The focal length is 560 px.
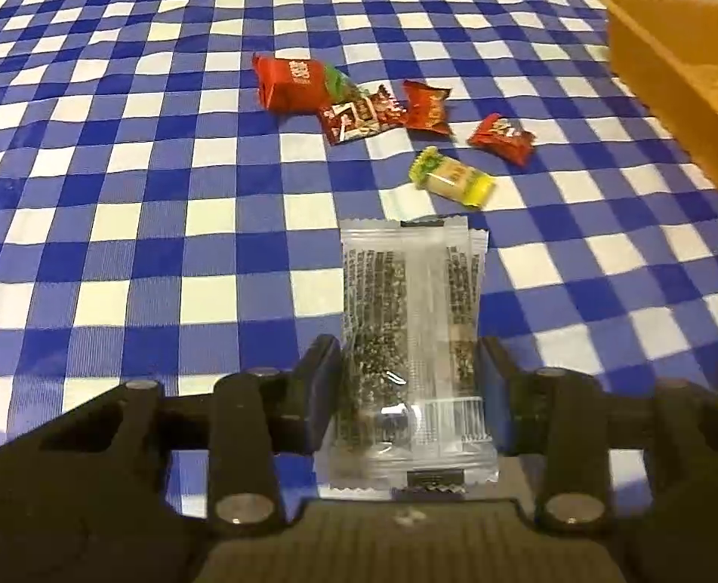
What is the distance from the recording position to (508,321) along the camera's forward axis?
0.882ft

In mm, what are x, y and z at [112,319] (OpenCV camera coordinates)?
(-120, 16, 257)

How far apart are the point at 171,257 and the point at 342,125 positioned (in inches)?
5.60

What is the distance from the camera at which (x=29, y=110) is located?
0.351 meters

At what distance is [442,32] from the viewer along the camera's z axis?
0.442 metres

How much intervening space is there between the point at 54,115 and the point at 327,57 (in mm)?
214

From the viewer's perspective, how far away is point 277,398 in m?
0.104

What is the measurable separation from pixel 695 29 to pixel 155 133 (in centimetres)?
47.7

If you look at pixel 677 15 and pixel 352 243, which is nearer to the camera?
pixel 352 243

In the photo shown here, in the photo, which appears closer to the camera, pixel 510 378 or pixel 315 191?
pixel 510 378

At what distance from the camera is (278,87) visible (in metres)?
0.344

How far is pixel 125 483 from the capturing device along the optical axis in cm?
6.8

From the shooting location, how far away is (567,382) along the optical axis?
0.314 feet

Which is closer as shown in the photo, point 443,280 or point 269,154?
point 443,280

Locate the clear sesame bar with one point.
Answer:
(406, 329)

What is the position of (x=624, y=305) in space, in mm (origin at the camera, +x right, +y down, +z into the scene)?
(139, 11, 275)

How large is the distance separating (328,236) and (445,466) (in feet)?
0.595

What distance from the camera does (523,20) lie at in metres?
0.466
